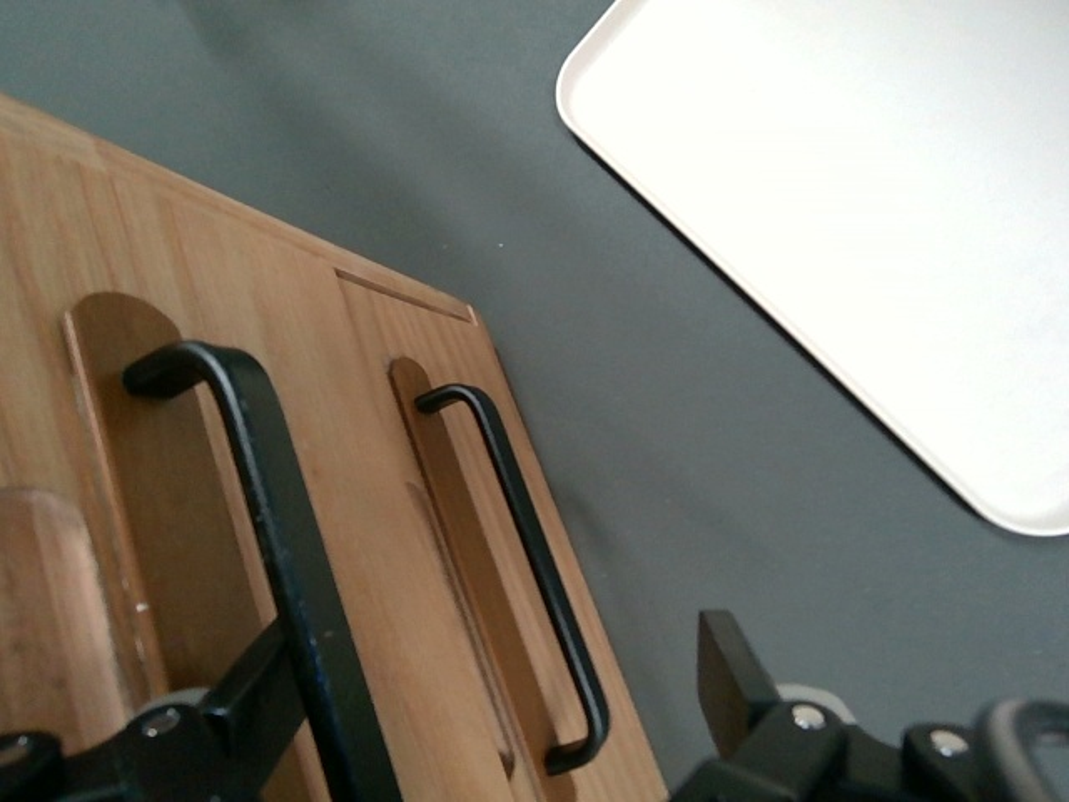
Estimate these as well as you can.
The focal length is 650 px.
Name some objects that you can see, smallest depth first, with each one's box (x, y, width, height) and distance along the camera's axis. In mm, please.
- wooden box with handles: [0, 99, 666, 703], 143 mm
- white tray: [558, 0, 511, 535], 347 mm

